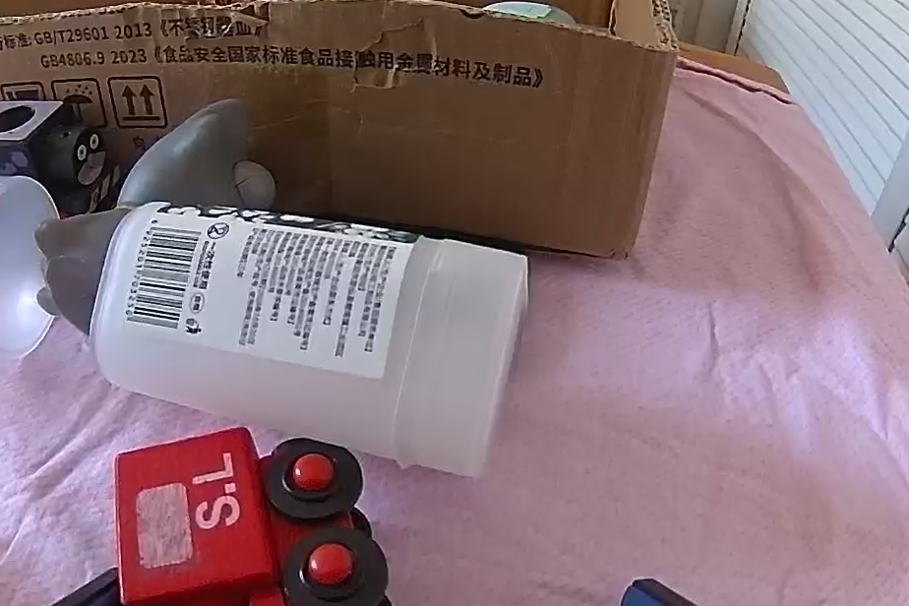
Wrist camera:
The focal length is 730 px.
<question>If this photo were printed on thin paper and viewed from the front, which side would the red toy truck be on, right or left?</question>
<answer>left</answer>
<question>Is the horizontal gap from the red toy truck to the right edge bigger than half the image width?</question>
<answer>yes</answer>
